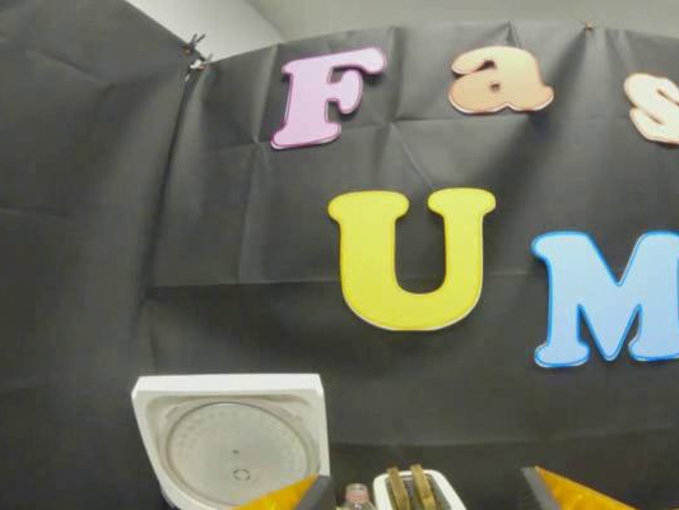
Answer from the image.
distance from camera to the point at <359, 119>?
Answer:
0.985m or so.
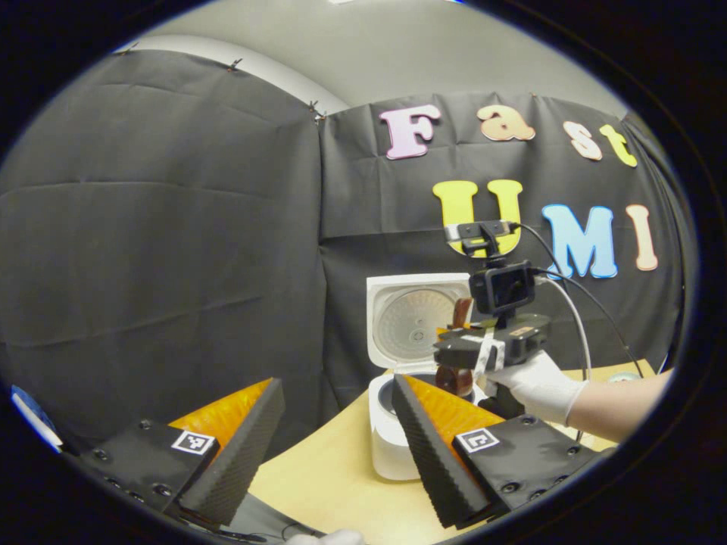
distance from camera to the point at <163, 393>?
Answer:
0.430m or so.
